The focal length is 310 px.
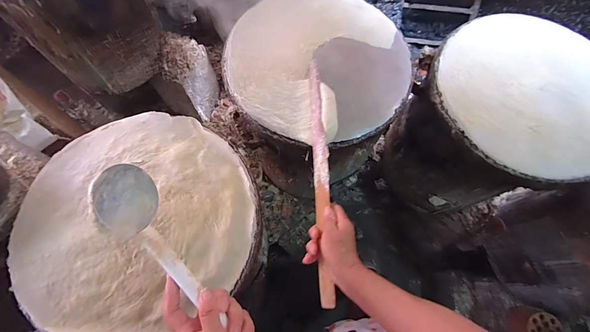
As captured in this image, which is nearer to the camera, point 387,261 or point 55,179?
point 55,179

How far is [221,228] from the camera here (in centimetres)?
49.9

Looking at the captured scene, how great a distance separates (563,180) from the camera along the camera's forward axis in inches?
22.12

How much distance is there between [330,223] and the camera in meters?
0.50

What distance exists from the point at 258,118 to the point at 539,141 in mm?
530

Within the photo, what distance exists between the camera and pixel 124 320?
451 millimetres

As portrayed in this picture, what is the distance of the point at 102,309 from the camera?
0.45 m

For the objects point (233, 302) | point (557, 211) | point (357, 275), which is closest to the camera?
point (233, 302)

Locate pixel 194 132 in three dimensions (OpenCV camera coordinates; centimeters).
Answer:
(-18.3, -6.0, 55.9)

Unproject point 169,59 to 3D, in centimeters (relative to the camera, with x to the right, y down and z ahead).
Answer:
(-44.6, -37.7, 109.0)

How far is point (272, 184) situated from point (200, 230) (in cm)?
52.0

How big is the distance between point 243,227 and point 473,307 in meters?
0.96

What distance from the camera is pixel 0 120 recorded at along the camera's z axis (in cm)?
75.1

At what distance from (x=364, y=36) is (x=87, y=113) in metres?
1.19

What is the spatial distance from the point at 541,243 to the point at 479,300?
1.261 feet

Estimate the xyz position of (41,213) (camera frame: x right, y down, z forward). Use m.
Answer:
(-0.415, 0.078, 0.503)

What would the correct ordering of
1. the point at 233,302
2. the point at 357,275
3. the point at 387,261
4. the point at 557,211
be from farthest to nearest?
the point at 387,261 → the point at 557,211 → the point at 357,275 → the point at 233,302

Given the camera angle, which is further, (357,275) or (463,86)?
(463,86)

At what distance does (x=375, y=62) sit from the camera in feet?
2.08

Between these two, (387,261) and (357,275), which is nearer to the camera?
(357,275)

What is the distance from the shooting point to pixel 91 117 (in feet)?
4.19

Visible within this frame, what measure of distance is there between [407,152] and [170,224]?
2.074ft

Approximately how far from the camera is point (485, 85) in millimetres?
620
